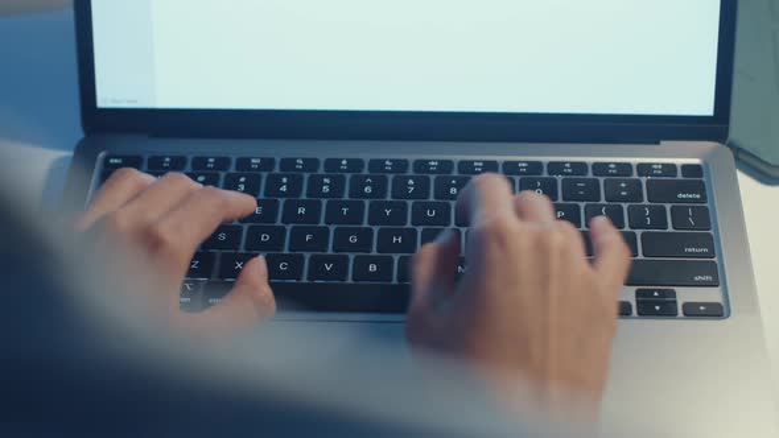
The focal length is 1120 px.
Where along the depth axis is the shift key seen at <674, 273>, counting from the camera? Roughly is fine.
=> 47 centimetres
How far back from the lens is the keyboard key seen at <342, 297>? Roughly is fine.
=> 47 centimetres
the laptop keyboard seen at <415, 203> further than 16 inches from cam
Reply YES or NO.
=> YES
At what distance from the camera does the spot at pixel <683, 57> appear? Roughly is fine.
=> 50 centimetres
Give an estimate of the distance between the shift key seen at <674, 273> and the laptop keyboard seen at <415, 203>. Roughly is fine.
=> 12 centimetres
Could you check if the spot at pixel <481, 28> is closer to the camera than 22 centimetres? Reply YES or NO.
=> NO
